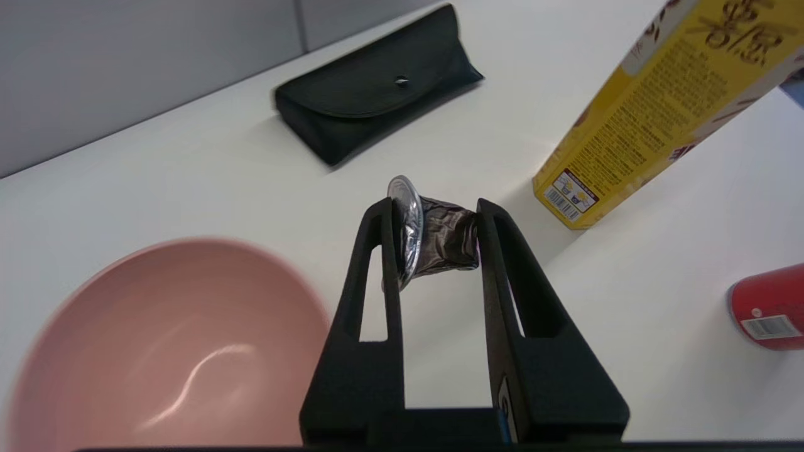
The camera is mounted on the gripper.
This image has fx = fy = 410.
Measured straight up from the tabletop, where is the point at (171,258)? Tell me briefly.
Its height is 6.5 cm.

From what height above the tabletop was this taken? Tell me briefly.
It's 28.8 cm up.

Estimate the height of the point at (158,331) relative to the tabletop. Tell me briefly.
It's 3.4 cm up.

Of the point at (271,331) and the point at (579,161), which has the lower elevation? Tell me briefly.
The point at (271,331) is lower.

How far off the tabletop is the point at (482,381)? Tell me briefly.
Its height is 0.0 cm.

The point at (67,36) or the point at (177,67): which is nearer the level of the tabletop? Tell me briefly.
It's the point at (177,67).

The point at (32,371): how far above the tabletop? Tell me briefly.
It's 7.4 cm up.

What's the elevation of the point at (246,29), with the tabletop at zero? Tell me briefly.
Its height is 4.4 cm.

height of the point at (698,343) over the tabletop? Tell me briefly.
It's 0.0 cm up.

